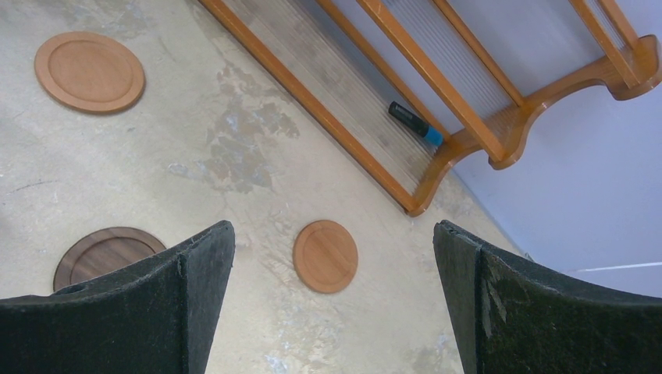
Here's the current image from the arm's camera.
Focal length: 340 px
Left/right offset of the tan coaster seen at [90, 74] with respect to the end effector? Measure in millimeters. Reply in plain English.
The lateral shift required before the jaws line up with the tan coaster seen at [90, 74] is 246 mm to the left.
Left/right offset of the small smooth orange wooden coaster seen at [325, 245] with respect to the end effector? Measure in millimeters. Reply in plain English.
The lateral shift required before the jaws line up with the small smooth orange wooden coaster seen at [325, 245] is 14 mm to the left.
how far do I still have to push forward to be even with the tan coaster seen at [90, 74]
Measure in millimeters. Reply in plain English.
Moving straight along its axis, the tool tip reaches the level of the tan coaster seen at [90, 74] after 222 mm.
Along the gripper's pointing direction, how far is the fingertip plane from the small smooth orange wooden coaster seen at [325, 245]? Measure in millimeters. Reply in plain English.
The forward offset of the small smooth orange wooden coaster seen at [325, 245] from the gripper's fingertips along the tool axis is 131 mm.
